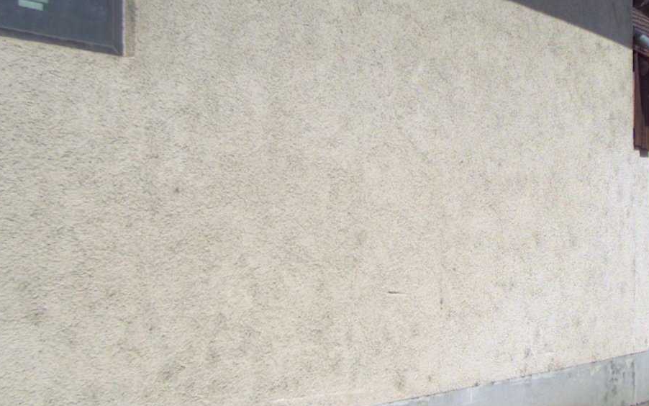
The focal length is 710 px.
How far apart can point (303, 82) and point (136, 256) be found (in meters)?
1.36

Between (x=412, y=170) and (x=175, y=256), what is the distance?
1.71m

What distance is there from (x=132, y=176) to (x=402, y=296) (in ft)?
6.10

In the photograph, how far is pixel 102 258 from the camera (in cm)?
339

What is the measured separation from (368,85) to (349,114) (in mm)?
256

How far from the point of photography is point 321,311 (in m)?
4.11

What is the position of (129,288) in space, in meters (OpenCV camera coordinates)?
(-0.92, 0.39, 3.44)

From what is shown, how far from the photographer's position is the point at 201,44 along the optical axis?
3723 millimetres

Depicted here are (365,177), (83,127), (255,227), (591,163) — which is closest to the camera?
(83,127)

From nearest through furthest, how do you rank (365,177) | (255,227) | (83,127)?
(83,127)
(255,227)
(365,177)

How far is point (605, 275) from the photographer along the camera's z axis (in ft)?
19.4

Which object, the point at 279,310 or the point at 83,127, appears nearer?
the point at 83,127

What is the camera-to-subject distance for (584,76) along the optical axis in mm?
5829

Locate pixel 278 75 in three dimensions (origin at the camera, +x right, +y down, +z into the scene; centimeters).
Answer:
(-25, -68, 401)

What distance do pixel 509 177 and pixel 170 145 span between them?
8.74ft

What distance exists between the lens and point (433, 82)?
15.5 ft

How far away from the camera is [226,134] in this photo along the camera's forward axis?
12.5 feet

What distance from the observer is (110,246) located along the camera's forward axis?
11.2ft

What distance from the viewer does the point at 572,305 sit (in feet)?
18.4

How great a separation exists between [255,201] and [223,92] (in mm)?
580

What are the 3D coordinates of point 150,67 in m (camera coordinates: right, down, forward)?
(-0.84, -0.63, 3.57)

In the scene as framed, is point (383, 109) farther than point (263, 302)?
Yes

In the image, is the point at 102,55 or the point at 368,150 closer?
the point at 102,55
